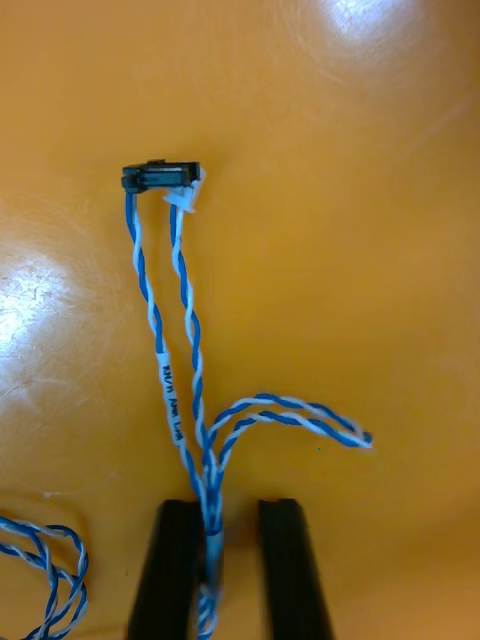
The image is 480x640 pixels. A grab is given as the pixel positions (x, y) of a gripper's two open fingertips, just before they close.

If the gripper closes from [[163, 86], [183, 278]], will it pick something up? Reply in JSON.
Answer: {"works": true}

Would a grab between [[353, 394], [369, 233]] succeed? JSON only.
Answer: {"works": false, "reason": "misses"}

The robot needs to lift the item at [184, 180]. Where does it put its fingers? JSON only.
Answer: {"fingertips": [[160, 99], [170, 268]]}

